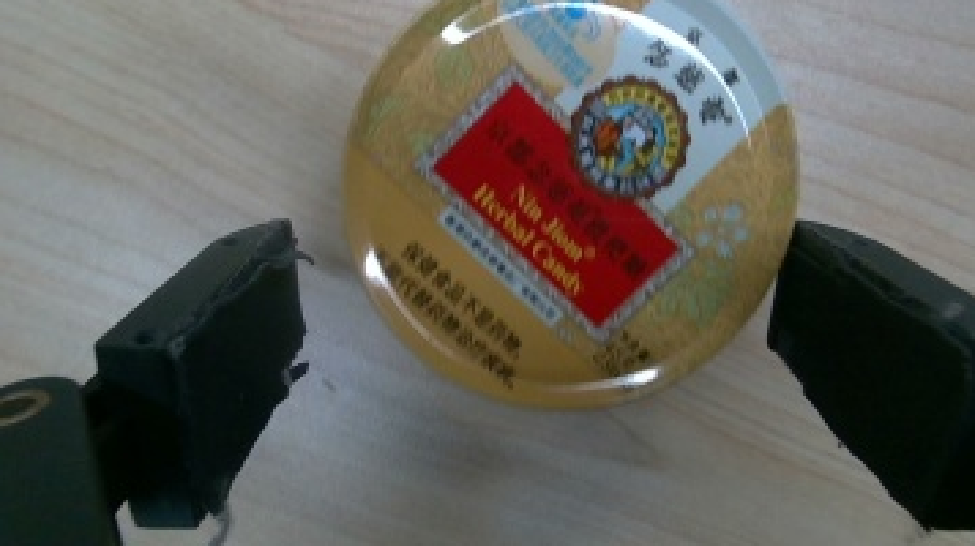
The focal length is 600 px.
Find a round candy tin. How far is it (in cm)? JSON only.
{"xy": [572, 162], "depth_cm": 8.7}
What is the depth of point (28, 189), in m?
0.11
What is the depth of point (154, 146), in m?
0.11
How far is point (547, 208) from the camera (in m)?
0.09
